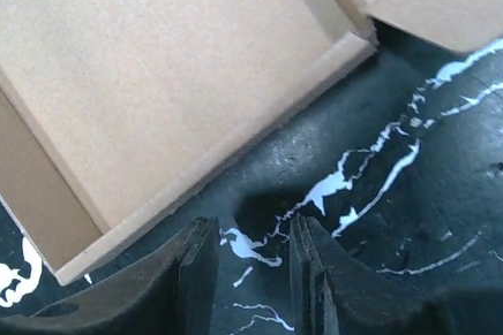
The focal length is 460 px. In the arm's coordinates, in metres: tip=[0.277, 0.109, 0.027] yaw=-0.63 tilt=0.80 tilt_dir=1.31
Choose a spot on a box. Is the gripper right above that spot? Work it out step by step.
Box: at (106, 43)
Spot straight below the gripper: (266, 215)
Offset right in the image ≈ -0.061 m
Offset up in the image ≈ 0.062 m
Image right, in the arm's axes = (cos(yaw), sin(yaw)) = (cos(-0.63), sin(-0.63)) = (0.808, -0.589)
Image up, in the arm's axes = (-sin(yaw), cos(yaw)) = (0.589, 0.808)
Move = offset right × image right + offset up × image up = -0.061 × (0.808, -0.589) + 0.062 × (0.589, 0.808) = (-0.013, 0.086) m
Goal = tip + move = (0.277, 0.109) + (-0.013, 0.086) = (0.264, 0.195) m
Length of the move = √((-0.013)² + 0.086²) = 0.087 m
Lined up (within 0.02 m)? 0.087 ≥ 0.02, so no
